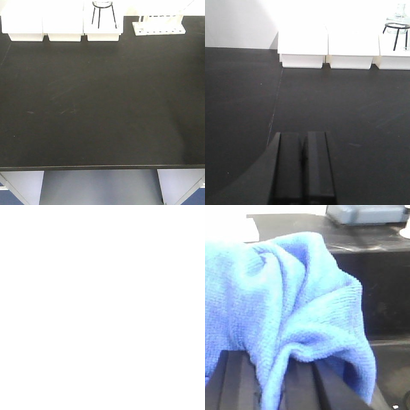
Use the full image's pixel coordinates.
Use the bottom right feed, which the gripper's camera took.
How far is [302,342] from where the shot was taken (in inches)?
4.21

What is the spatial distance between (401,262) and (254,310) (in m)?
0.652

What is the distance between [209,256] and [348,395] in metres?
0.065

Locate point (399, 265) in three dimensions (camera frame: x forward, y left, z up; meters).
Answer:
(0.719, -0.196, 0.092)

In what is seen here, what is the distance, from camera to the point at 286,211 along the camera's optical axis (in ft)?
2.673

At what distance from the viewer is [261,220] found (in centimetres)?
76.8

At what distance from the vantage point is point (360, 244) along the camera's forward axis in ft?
2.293

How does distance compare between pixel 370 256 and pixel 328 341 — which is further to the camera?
pixel 370 256

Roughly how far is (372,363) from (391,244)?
2.065 ft

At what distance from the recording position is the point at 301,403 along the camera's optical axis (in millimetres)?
89

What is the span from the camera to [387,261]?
2.324ft

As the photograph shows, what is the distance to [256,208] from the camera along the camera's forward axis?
79.3cm

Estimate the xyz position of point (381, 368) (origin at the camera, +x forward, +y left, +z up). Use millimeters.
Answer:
(811, -174, -144)

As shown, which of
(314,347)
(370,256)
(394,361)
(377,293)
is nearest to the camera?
(314,347)

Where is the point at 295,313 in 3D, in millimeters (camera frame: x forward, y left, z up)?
(114, 4, -2)

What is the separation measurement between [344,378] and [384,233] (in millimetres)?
669

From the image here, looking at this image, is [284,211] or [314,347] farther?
[284,211]

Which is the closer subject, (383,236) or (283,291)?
(283,291)

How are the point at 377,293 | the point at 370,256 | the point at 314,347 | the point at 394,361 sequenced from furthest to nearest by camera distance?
the point at 394,361
the point at 377,293
the point at 370,256
the point at 314,347

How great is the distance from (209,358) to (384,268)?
0.646 m

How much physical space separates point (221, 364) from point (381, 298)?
692mm

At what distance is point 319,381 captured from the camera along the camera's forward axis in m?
0.096

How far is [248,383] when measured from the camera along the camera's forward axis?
9.4 cm
